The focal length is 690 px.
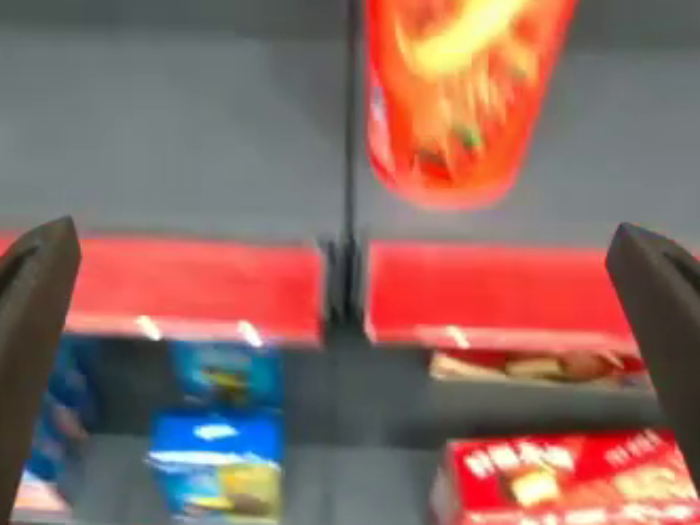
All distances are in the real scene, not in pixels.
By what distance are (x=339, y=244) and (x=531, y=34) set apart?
0.392 feet

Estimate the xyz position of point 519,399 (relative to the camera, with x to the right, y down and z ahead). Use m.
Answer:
(0.160, 0.130, 0.674)

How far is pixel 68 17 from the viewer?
1.292 feet

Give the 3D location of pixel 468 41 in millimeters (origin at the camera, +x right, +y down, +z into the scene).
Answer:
(46, -87, 276)

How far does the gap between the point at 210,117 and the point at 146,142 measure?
3.6 centimetres

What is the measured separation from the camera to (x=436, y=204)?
336mm

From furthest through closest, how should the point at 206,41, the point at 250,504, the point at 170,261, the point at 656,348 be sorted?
the point at 250,504, the point at 206,41, the point at 170,261, the point at 656,348

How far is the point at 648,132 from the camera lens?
14.69 inches

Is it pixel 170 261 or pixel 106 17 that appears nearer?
pixel 170 261

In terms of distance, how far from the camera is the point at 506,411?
666 millimetres

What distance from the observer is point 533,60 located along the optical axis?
11.53 inches

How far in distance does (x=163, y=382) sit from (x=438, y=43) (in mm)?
472

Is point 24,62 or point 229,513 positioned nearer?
point 24,62

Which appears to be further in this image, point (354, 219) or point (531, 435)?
point (531, 435)

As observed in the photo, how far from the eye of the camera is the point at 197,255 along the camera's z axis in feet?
1.005

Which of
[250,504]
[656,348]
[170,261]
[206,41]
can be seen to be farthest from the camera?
[250,504]

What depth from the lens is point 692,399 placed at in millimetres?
103

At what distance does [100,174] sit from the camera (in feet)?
1.058

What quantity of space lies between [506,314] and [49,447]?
1.271 feet

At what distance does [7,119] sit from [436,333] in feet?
0.797

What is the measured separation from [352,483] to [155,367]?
0.708 feet

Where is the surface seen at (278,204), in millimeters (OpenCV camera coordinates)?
(-34, -27, 324)

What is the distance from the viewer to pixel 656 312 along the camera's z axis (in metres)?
0.114
